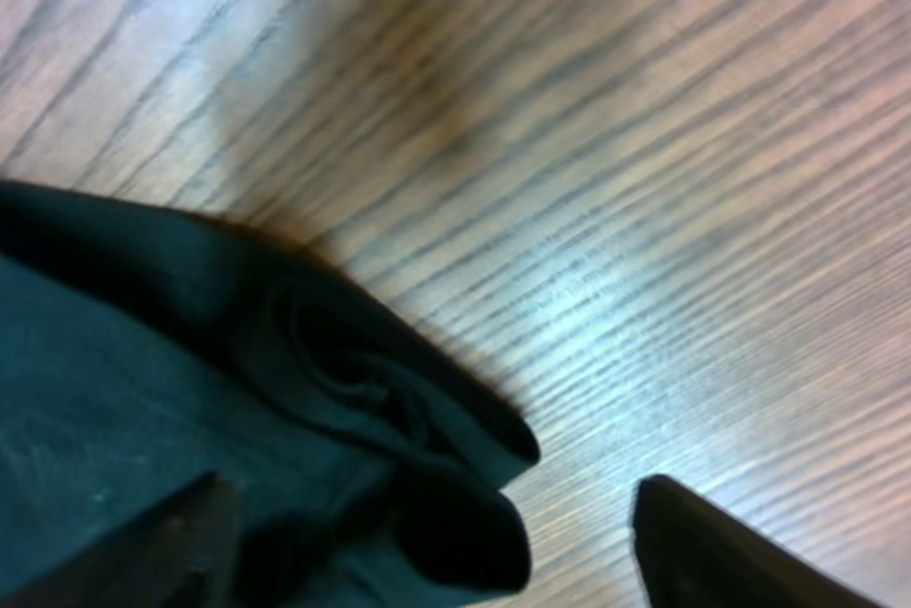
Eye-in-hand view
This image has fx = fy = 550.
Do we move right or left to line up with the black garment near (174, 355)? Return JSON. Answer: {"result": "left"}
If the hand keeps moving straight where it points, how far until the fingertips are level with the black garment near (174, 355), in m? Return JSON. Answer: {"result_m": 0.056}
